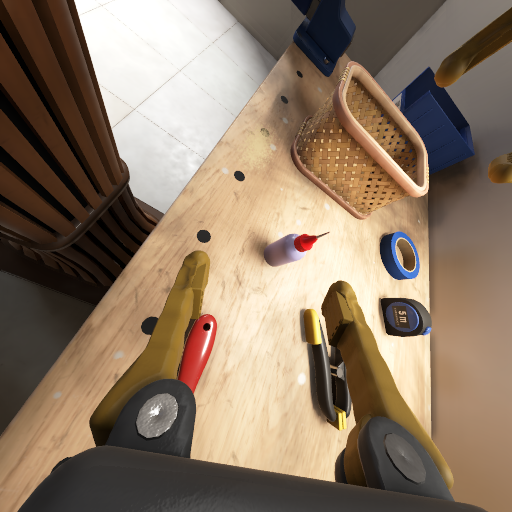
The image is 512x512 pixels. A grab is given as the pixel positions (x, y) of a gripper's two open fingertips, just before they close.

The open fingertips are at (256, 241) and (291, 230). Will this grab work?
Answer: No

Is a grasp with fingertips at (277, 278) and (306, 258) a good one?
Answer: No

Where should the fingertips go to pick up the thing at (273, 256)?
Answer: [[290, 229], [322, 257]]

